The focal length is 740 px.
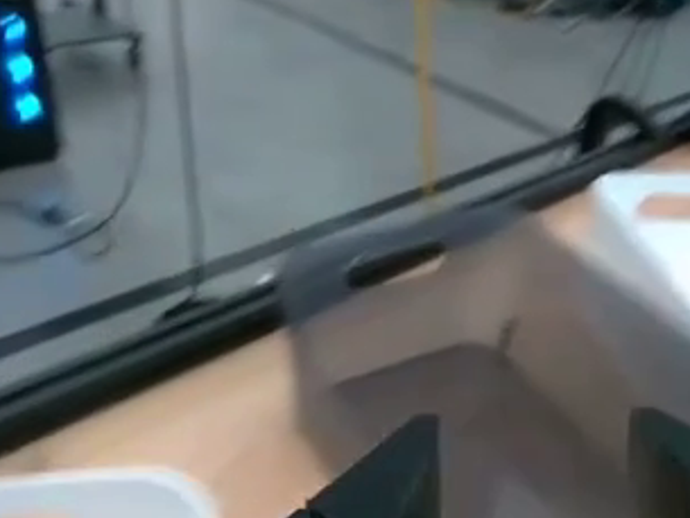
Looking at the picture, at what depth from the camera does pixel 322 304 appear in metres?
0.337

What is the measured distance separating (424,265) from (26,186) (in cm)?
206.0

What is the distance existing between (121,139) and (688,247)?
2290 millimetres

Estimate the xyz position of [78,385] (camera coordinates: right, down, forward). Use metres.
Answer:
(-0.114, 0.056, 0.336)

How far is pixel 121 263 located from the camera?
191.5cm

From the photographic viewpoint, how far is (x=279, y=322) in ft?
1.310

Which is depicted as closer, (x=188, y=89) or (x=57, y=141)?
(x=57, y=141)

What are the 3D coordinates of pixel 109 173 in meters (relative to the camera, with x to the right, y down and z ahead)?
(-0.677, -0.247, 2.304)

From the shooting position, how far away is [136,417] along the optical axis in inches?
13.55

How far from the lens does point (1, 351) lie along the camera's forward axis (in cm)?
161.7

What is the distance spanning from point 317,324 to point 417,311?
0.057 m

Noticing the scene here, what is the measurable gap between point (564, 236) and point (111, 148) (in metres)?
2.150

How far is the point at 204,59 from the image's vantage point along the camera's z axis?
317.6 centimetres

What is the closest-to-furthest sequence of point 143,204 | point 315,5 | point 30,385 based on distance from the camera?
point 30,385 < point 143,204 < point 315,5

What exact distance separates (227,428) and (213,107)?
8.349ft

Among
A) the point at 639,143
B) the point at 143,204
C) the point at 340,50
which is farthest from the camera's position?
the point at 340,50

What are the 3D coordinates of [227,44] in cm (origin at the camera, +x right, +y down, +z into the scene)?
(-49.2, -92.5, 335.9)

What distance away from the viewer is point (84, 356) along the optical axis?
1.145 feet

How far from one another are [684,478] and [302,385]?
27.4 cm

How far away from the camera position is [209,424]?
0.342m

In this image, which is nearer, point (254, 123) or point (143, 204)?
point (143, 204)

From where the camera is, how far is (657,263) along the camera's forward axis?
329 millimetres
